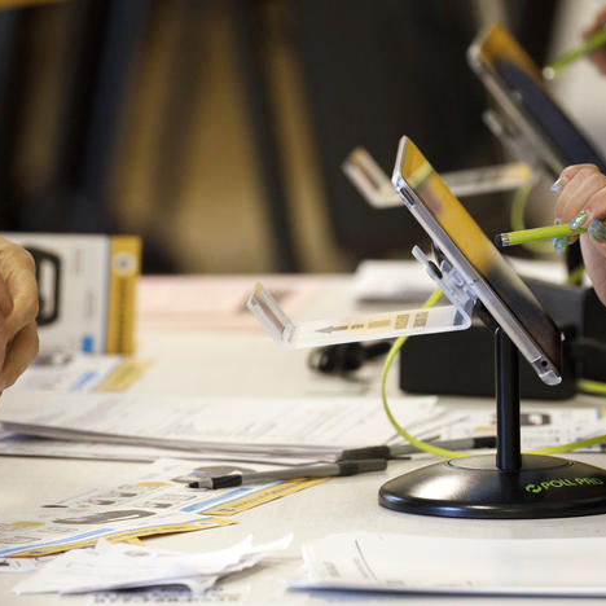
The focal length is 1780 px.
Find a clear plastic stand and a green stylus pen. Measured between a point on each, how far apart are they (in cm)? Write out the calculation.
Clear plastic stand: pixel (453, 180), depth ≈ 202.2 cm
Green stylus pen: pixel (567, 231), depth ≈ 139.0 cm
Offset in the image plane ≈ 9.7 cm
Depth offset = 202.2 - 139.0 = 63.2 cm
Straight-line distance = √(offset in the image plane² + depth offset²) = √(9.7² + 63.2²) = 63.9 cm
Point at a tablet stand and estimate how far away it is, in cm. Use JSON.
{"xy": [509, 471], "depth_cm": 144.9}
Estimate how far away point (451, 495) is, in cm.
142.1
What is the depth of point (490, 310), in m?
1.38
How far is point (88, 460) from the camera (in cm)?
165.1
